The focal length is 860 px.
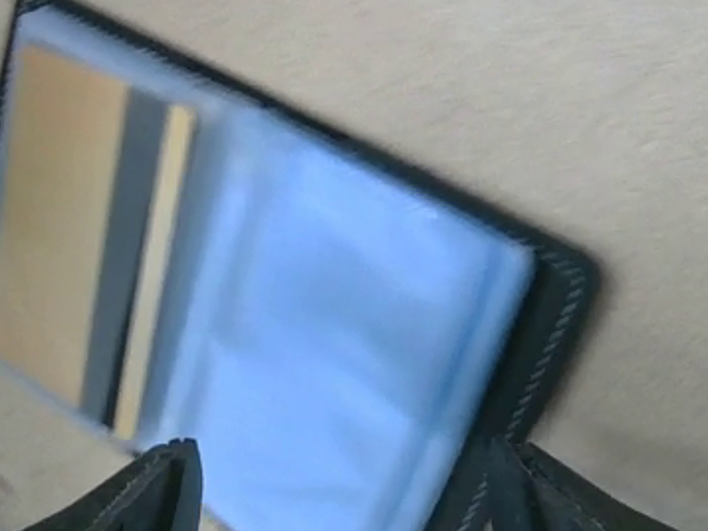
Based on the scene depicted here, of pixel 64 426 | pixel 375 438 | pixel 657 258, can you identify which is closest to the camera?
pixel 657 258

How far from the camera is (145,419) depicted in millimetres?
211

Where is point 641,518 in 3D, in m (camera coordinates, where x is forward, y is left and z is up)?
(0.102, -0.034, -0.030)

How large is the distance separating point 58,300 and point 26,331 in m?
0.017

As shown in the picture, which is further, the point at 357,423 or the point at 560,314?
the point at 357,423

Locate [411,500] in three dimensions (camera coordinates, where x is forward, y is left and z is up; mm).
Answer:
(178, -12, -49)

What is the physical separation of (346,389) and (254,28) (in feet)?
0.261

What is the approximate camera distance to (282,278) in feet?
0.612

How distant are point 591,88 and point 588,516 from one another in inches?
3.17

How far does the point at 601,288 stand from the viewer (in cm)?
15.9

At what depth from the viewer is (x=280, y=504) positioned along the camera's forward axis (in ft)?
0.648

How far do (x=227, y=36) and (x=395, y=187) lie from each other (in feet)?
0.177

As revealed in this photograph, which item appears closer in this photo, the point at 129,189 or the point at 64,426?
the point at 129,189

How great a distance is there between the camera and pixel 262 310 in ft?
0.625

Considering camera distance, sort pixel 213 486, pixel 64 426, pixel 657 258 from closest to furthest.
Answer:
pixel 657 258
pixel 213 486
pixel 64 426

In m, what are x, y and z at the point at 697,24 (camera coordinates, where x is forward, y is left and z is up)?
(0.142, -0.057, 0.040)

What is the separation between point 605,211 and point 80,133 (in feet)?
0.394

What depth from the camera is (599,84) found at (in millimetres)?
152

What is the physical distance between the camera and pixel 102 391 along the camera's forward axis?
216mm

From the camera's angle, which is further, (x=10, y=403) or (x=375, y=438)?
(x=10, y=403)

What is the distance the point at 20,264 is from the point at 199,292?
0.055 meters

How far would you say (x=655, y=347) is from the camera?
0.512 ft

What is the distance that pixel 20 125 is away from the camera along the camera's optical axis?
0.211m
